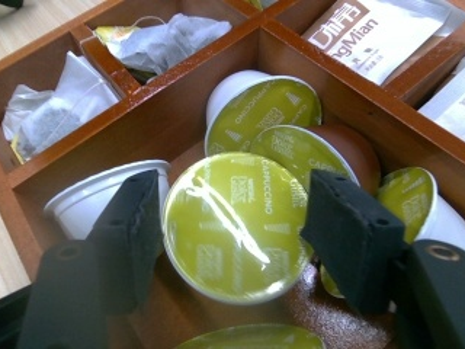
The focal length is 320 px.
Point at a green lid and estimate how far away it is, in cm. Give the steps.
Position in the image: (234, 210)
Edge pixels: (228, 153), (243, 303)
Apparent size = sqrt((243 - 228)^2 + (303 - 153)^2) = 151 px
True size: about 4.7 cm
Depth = focal length * true size / apparent size = 320 * 4.7 / 151 = 10.0 cm
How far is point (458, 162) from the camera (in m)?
0.098
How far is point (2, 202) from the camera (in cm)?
10.9
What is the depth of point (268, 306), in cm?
13.1
